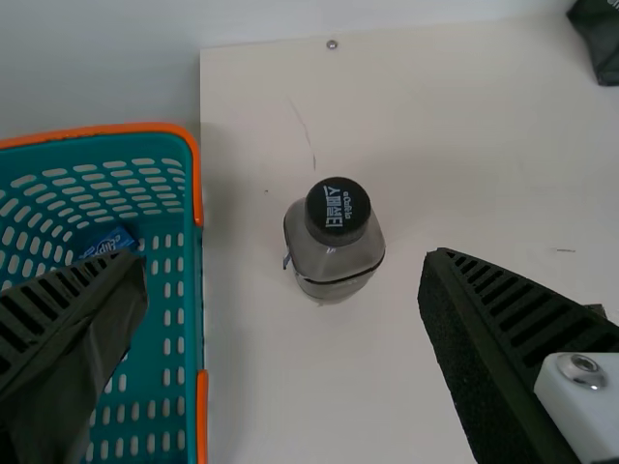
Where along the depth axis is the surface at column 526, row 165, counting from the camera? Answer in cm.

about 41.7 cm

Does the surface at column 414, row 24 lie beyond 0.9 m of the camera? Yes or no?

no

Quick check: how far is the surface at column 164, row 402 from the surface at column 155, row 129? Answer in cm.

about 32.7 cm

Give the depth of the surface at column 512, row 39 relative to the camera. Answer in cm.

about 48.2 cm

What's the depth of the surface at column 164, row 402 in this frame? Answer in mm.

about 461 mm

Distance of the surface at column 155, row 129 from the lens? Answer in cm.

about 38.2 cm

